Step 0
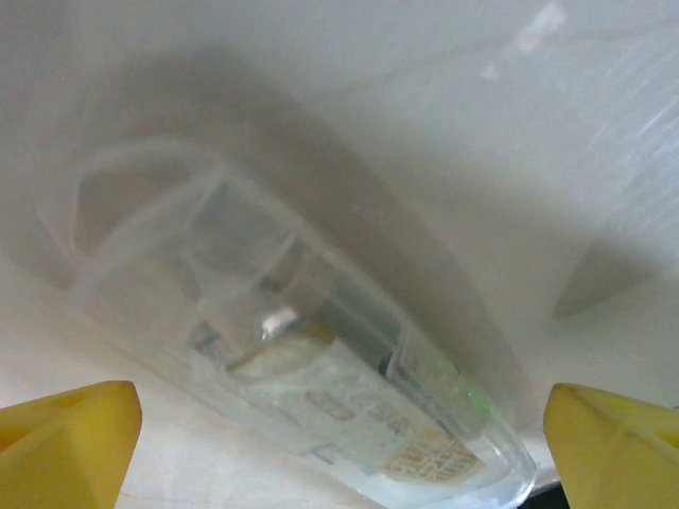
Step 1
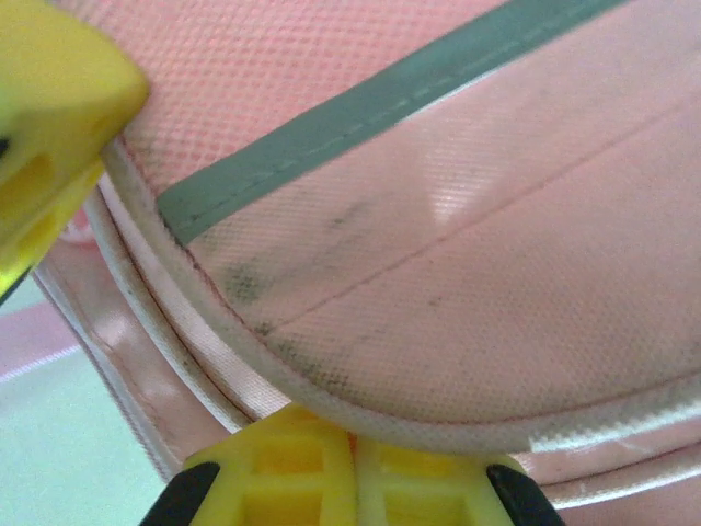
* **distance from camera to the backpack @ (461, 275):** 0.074 m
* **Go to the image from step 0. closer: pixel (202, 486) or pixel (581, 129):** pixel (581, 129)
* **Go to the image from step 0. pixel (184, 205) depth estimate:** 0.075 m
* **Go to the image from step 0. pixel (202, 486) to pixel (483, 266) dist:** 0.129 m
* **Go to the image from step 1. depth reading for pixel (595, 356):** 0.068 m
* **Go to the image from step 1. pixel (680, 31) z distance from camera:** 0.067 m
